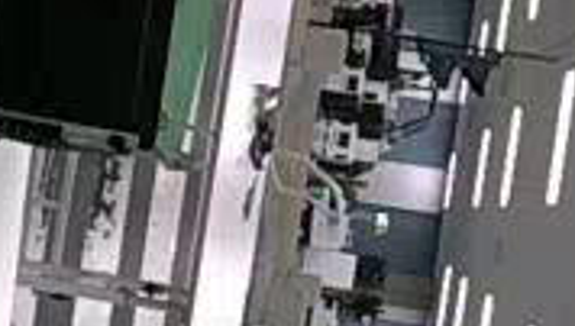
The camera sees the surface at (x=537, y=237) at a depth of 683 centimetres.
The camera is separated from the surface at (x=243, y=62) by 152 centimetres.
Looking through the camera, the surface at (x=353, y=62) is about 937 centimetres away.
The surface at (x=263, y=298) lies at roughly 697 centimetres from the camera.
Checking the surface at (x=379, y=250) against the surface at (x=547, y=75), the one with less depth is the surface at (x=547, y=75).
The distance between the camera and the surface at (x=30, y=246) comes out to 217 centimetres.
